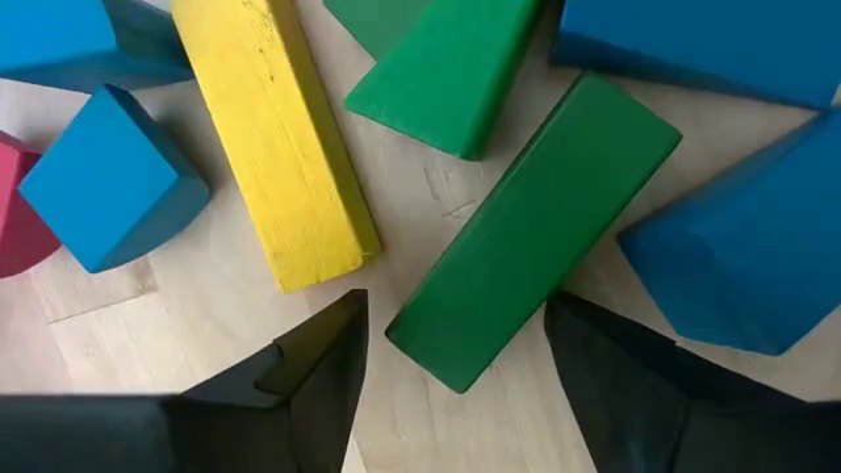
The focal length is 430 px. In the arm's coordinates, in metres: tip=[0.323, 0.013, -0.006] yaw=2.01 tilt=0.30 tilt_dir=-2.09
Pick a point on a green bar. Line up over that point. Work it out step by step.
Green bar: at (532, 231)
Going straight down, the gripper lands at: (463, 314)
Offset right in the image ≈ 0.015 m
Offset up in the image ≈ 0.023 m
Image right, in the arm's axes = (cos(yaw), sin(yaw)) = (cos(2.01), sin(2.01)) = (-0.425, 0.905)
Image up, in the arm's axes = (-sin(yaw), cos(yaw)) = (-0.905, -0.425)
Move = offset right × image right + offset up × image up = 0.015 × (-0.425, 0.905) + 0.023 × (-0.905, -0.425) = (-0.027, 0.004) m
Target = tip + move = (0.323, 0.013) + (-0.027, 0.004) = (0.296, 0.017) m
Length of the move = √((-0.027)² + 0.004²) = 0.027 m
Lined up already (within 0.02 m)? 0.027 ≥ 0.02, so no
